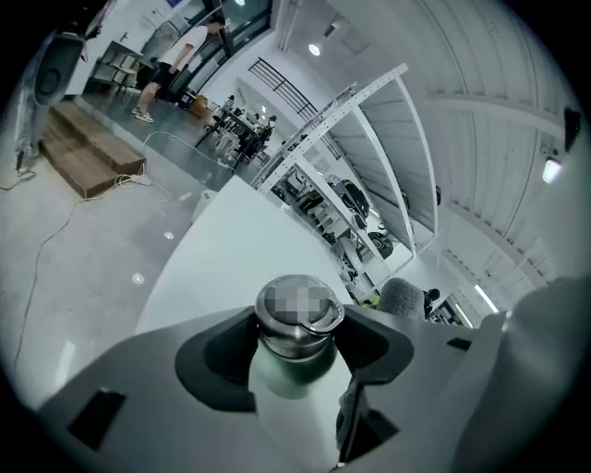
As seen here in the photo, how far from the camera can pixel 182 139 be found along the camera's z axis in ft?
4.692

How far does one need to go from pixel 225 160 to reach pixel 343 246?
2422 mm

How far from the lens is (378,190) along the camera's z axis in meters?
1.246

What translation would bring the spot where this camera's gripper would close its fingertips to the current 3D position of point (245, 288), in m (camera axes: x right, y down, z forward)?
(-0.087, 0.026, 0.099)

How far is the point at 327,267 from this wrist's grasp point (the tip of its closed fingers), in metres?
0.514

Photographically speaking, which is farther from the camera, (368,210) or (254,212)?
(368,210)

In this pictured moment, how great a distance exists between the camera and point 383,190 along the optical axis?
3.683 feet

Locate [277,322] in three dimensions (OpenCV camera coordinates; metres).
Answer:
(-0.011, 0.055, 0.083)

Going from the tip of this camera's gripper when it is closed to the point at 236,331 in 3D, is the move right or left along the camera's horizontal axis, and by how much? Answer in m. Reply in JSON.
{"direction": "left", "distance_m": 0.046}

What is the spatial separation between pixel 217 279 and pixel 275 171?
63.6 centimetres

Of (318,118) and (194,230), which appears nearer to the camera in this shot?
(194,230)

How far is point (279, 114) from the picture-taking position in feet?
15.497

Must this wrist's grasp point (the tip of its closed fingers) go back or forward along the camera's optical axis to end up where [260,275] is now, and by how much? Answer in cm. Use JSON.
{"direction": "forward", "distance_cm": 15.0}

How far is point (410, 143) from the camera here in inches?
31.89

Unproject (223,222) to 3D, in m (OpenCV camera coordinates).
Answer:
(-0.155, -0.037, 0.283)

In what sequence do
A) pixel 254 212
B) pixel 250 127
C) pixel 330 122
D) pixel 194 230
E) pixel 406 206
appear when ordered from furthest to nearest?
pixel 250 127 → pixel 406 206 → pixel 330 122 → pixel 254 212 → pixel 194 230

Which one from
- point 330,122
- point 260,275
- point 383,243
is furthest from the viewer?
point 383,243

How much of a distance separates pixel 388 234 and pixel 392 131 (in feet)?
5.128

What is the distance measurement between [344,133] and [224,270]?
46.63 inches

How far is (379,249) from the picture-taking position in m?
1.631

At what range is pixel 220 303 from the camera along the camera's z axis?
0.519ft

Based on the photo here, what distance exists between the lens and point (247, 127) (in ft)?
5.865

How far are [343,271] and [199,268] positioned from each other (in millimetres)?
1376

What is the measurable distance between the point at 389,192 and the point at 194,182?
1788mm

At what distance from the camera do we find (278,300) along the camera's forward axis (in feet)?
0.305

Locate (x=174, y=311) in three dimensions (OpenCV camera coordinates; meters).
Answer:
(-0.123, 0.075, 0.108)

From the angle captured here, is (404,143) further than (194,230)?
Yes
